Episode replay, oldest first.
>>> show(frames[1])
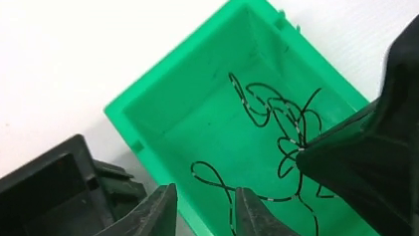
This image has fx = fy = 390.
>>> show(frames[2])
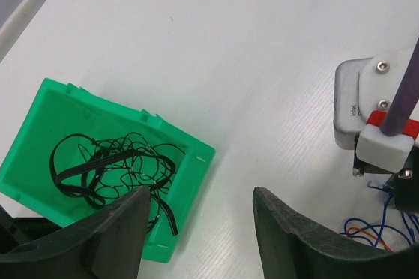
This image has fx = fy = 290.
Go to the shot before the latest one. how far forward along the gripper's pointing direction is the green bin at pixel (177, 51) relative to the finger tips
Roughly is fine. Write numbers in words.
twelve centimetres
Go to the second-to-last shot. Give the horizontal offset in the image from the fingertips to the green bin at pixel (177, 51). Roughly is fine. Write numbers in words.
two centimetres left
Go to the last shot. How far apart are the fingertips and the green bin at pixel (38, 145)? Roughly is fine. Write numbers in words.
twenty-three centimetres
